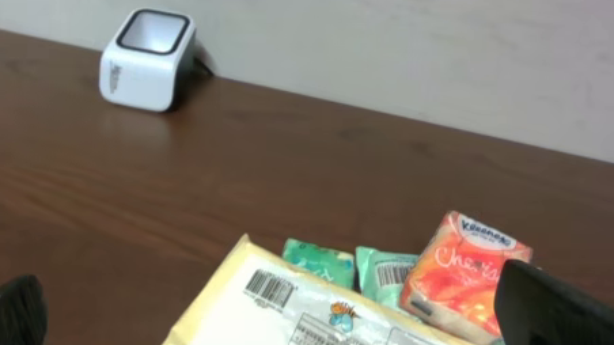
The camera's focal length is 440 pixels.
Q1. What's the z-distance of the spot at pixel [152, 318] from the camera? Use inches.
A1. The camera is 10.9 in from the spot at pixel [152, 318].

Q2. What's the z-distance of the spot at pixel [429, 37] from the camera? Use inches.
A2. The camera is 22.0 in from the spot at pixel [429, 37].

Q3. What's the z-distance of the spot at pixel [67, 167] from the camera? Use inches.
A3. The camera is 15.0 in from the spot at pixel [67, 167].

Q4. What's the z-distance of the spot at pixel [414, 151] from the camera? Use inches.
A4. The camera is 21.0 in from the spot at pixel [414, 151].

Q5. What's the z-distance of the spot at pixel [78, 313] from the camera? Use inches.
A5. The camera is 10.5 in from the spot at pixel [78, 313].

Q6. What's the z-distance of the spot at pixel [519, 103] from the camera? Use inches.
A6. The camera is 23.2 in from the spot at pixel [519, 103].

